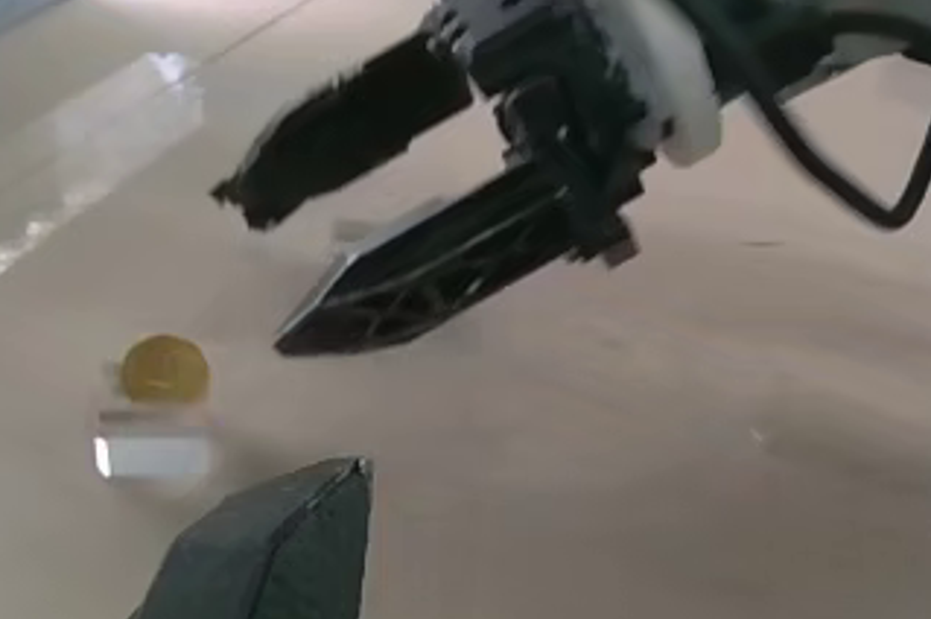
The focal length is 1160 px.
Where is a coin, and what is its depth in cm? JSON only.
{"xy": [164, 369], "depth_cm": 29.4}
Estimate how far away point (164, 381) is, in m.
0.295
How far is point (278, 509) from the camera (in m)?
0.084
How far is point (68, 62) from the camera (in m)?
0.509
